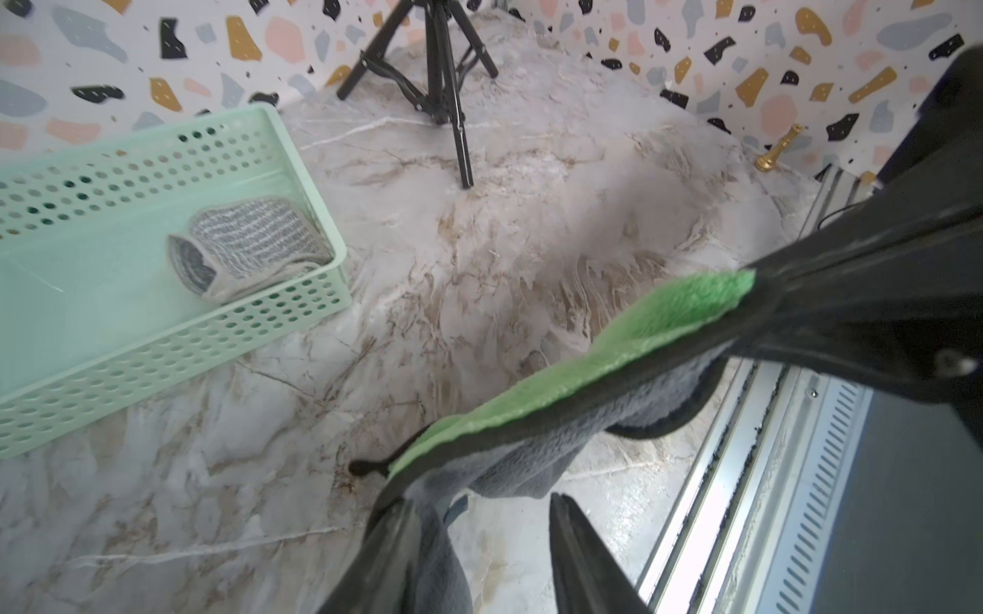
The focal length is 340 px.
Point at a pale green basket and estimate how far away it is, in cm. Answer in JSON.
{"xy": [107, 333], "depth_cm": 34.1}
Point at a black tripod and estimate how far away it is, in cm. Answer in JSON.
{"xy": [431, 105], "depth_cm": 52.2}
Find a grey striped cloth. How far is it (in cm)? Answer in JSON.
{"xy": [250, 244], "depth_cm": 38.8}
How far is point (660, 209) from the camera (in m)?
0.505
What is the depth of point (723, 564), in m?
0.308
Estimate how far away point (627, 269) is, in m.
0.450
